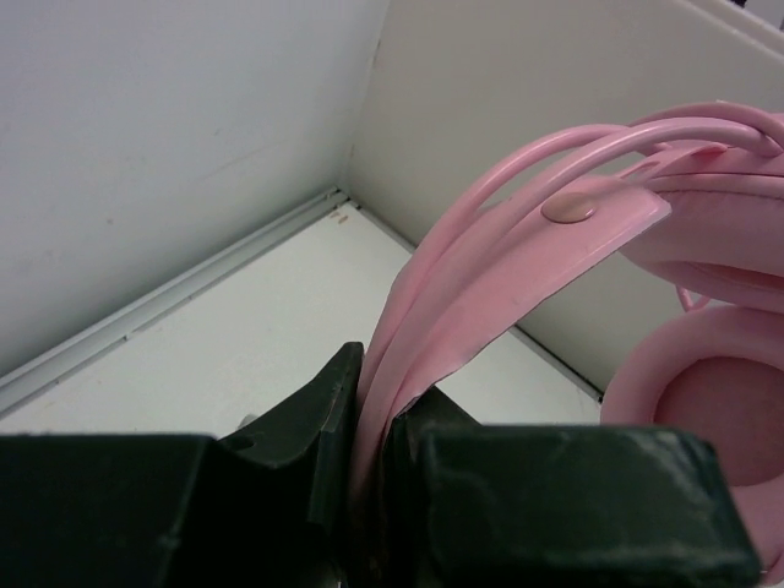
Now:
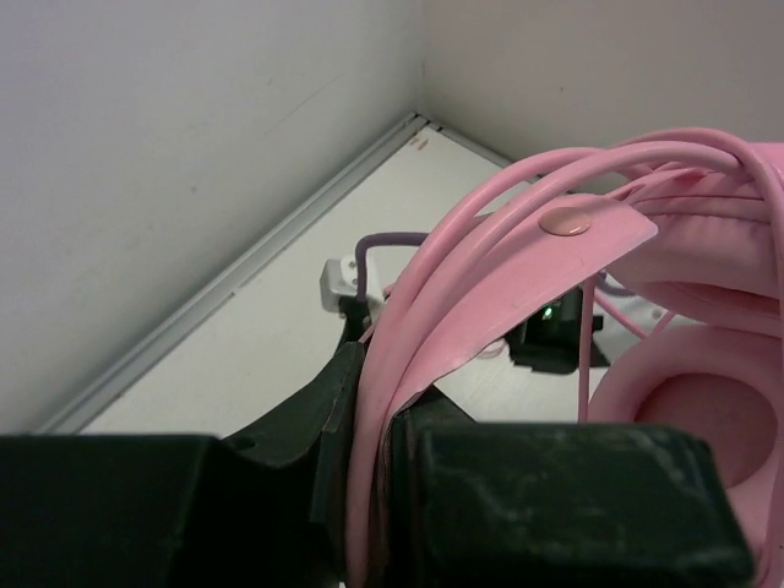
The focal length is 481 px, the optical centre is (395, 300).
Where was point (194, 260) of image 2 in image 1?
[87, 295]
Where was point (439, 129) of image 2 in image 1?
[358, 207]
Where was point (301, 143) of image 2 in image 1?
[229, 196]
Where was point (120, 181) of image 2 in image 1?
[32, 199]
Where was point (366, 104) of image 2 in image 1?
[296, 171]
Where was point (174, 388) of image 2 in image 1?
hidden
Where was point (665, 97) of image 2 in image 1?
hidden
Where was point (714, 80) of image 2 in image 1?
hidden
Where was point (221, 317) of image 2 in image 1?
[109, 363]
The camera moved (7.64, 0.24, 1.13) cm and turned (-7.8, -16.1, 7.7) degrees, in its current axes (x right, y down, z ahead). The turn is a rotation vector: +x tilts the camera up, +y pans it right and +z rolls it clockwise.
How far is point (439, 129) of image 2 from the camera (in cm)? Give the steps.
Same point in image 1: (358, 207)
Lens distortion: small
Corrected for the turn = (358, 207) rotated by (7.8, 16.1, -7.7) degrees = (478, 131)
Disparity in x = 478 − 439 = 39 px
Pixels from centre = 478 − 395 = 83 px
Depth = (focal length × move right − pixels from centre × move ahead) / disparity = (481 × 7.64 − 83 × 1.13) / 39 = (3674.84 − 93.79) / 39 = 3581.05 / 39 = 91.8 cm
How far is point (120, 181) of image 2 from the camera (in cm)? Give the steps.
Same point in image 1: (32, 199)
Lens distortion: small
Corrected for the turn = (32, 199) rotated by (7.8, 16.1, -7.7) degrees = (191, 185)
Disparity in x = 191 − 120 = 71 px
Pixels from centre = 191 − 395 = -204 px
Depth = (focal length × move right − pixels from centre × move ahead) / disparity = (481 × 7.64 − (-204) × 1.13) / 71 = (3674.84 − (-230.52)) / 71 = 3905.36 / 71 = 55.0 cm
